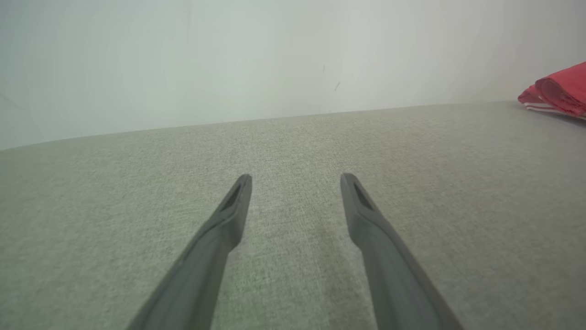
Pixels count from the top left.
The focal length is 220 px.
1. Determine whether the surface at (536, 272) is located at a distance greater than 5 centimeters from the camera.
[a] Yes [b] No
[a]
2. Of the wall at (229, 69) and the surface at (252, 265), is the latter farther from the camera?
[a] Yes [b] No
[b]
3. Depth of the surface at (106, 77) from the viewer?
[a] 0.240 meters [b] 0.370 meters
[b]
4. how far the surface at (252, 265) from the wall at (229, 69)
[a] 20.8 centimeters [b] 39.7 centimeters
[b]
